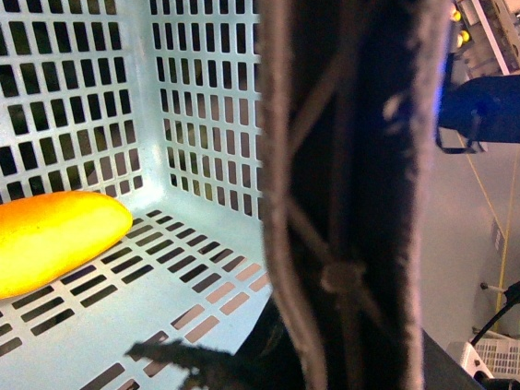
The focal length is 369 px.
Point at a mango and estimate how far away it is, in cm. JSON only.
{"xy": [55, 238], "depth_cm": 24.6}
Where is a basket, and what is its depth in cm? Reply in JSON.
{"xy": [195, 86], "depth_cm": 29.8}
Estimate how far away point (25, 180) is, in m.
0.27
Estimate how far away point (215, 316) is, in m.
0.24
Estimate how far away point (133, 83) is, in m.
0.32
